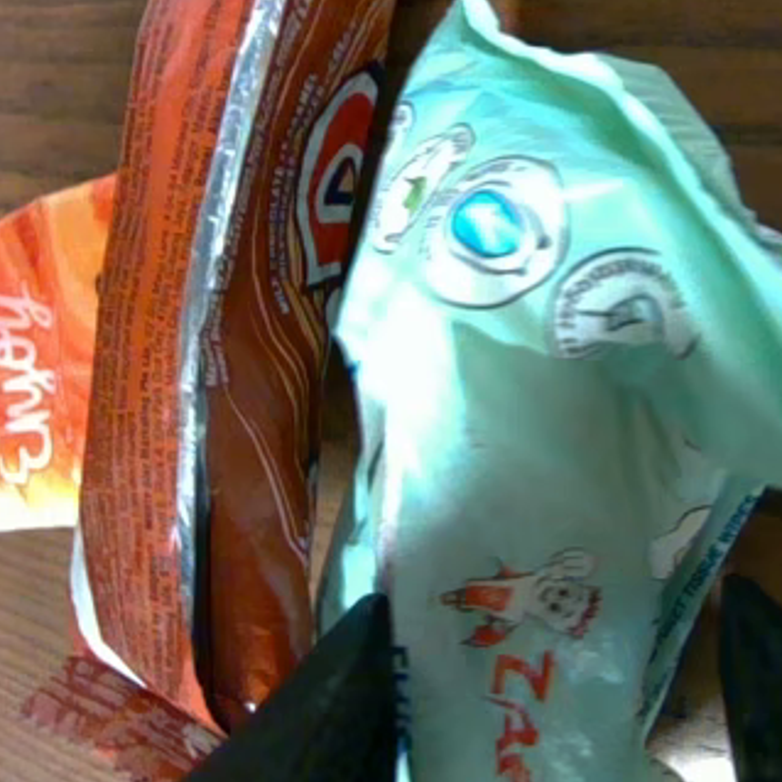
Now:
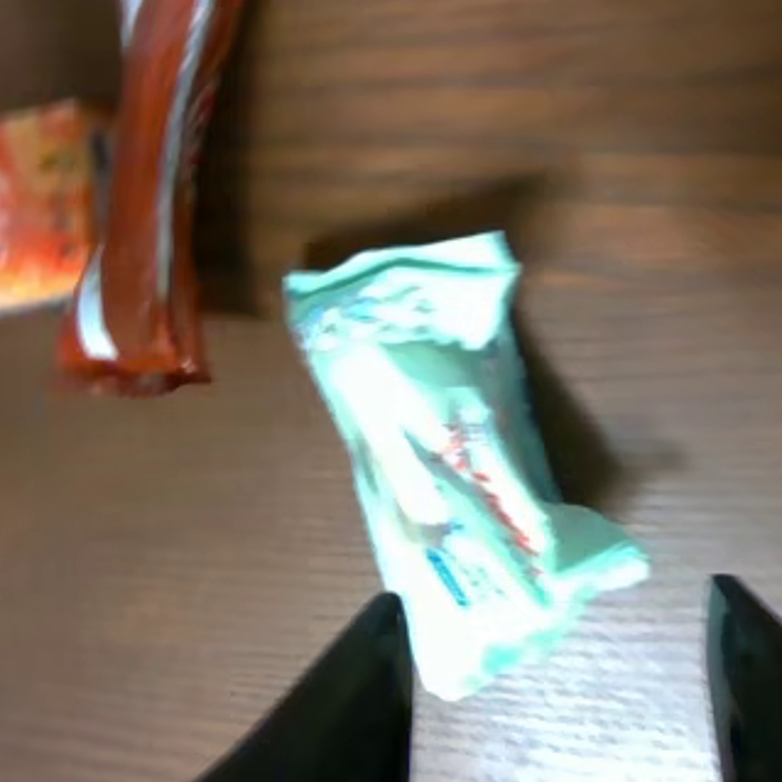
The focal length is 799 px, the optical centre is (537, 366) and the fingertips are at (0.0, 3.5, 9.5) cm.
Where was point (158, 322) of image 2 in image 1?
[182, 659]
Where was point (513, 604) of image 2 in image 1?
out of view
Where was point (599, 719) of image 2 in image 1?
out of view
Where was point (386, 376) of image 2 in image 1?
out of view
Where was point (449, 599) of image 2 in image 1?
out of view
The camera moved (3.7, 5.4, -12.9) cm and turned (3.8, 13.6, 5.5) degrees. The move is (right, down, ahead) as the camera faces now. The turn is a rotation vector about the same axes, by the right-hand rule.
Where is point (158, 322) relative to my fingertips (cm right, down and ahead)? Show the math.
In image 1: (182, 659)
Lens distortion: small
With the camera's turn undone = (182, 659) rotated by (-3.8, -13.6, -5.5) degrees = (-53, 820)
Parallax in y = 820 - 322 = 498 px
Pixels from centre = 820 - 366 = 454 px
Depth = (focal length · move down - pixels from centre · move ahead) / parallax = (799 · 5.4 - 454 · (-12.9)) / 498 = (4314.6 - (-5856.6)) / 498 = 10171.2 / 498 = 20.4 cm
Right of the camera = (x - centre x) · depth / focal length = (158 - 537) · 20.4 / 799 = -9.7 cm
Down from the camera = (y - centre y) · depth / focal length = (322 - 366) · 20.4 / 799 = -1.1 cm
Offset = (right, down, depth) - fingertips = (-9.7, -1.1, 20.4) - (0.0, 3.5, 9.5) = (-9.7, -4.6, 10.9) cm
Between the fingers? no
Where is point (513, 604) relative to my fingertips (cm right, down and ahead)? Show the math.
In image 1: out of view, so can't triangulate
Depth ≈ 18.4 cm
Right of the camera = (x - centre x) · depth / focal length = (513 - 537) · 18.4 / 799 = -0.6 cm
Down from the camera = (y - centre y) · depth / focal length = (604 - 366) · 18.4 / 799 = 5.5 cm
Offset = (right, down, depth) - fingertips = (-0.6, 5.5, 18.4) - (0.0, 3.5, 9.5) = (-0.6, 2.0, 8.9) cm
Between the fingers? no
